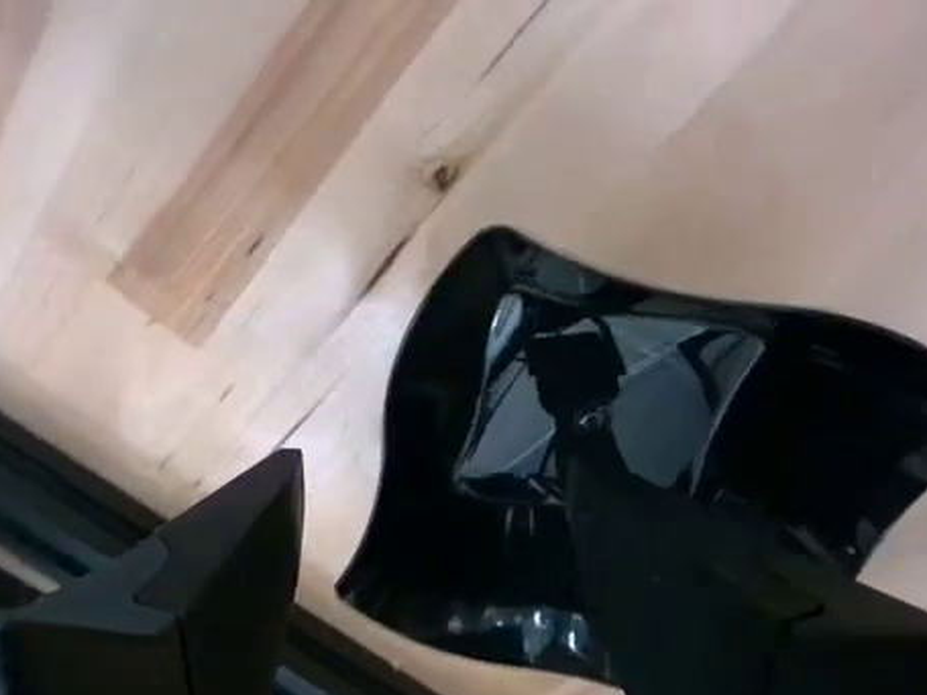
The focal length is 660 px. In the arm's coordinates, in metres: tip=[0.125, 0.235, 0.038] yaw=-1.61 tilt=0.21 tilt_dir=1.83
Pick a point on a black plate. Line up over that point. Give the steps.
Black plate: at (689, 441)
Where the gripper would land: (473, 368)
Error right in the image ~ 0.047 m
Error up in the image ~ -0.008 m
Image right, in the arm's axes = (cos(yaw), sin(yaw)) = (cos(-1.61), sin(-1.61)) = (-0.039, -0.999)
Image up, in the arm's axes = (-sin(yaw), cos(yaw)) = (0.999, -0.039)
Move = error right * image right + error up * image up = 0.047 * (-0.039, -0.999) + (-0.008) * (0.999, -0.039) = (-0.010, -0.047) m
Goal = tip + move = (0.125, 0.235) + (-0.010, -0.047) = (0.115, 0.188) m
Distance to move = sqrt((-0.010)**2 + (-0.047)**2) = 0.048 m
Lined up already (within 0.02 m)? 0.048 >= 0.02, so no
